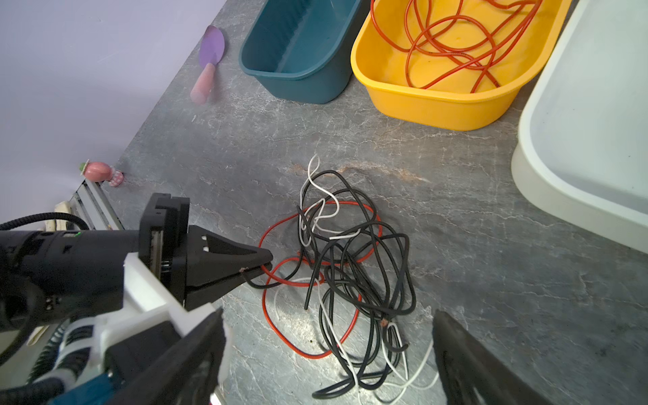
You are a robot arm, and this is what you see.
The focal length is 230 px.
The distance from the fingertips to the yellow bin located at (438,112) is 197 millimetres.
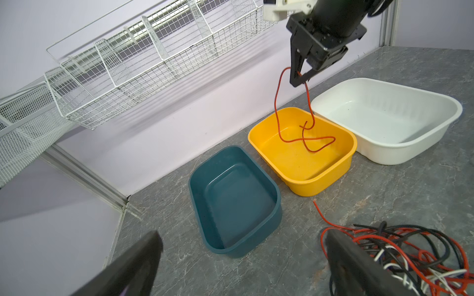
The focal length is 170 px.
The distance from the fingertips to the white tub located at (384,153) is 336 millimetres.
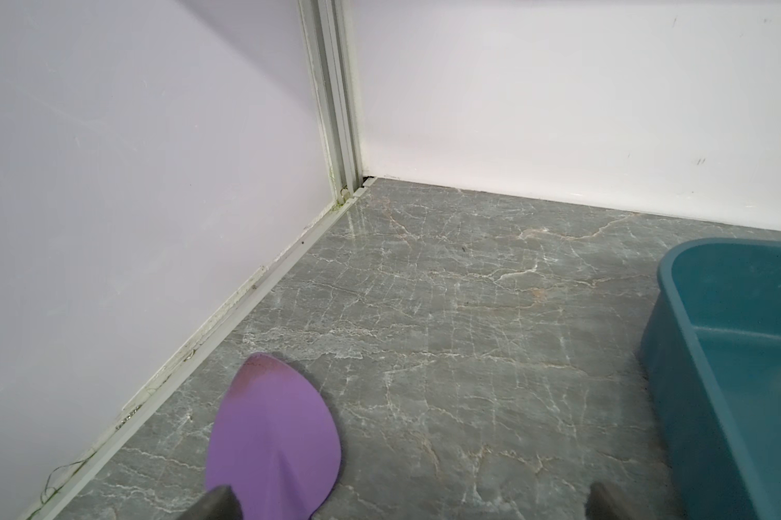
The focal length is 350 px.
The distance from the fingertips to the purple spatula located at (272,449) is 132 millimetres.
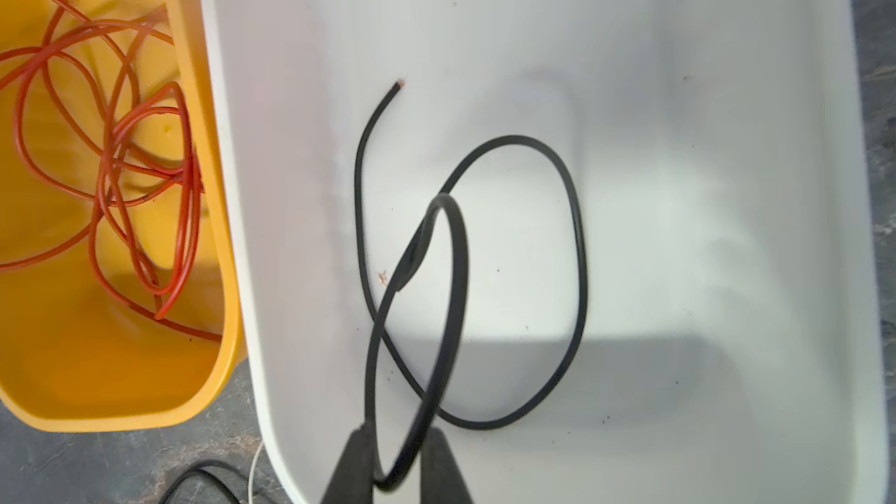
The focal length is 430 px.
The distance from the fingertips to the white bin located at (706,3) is 151 millimetres.
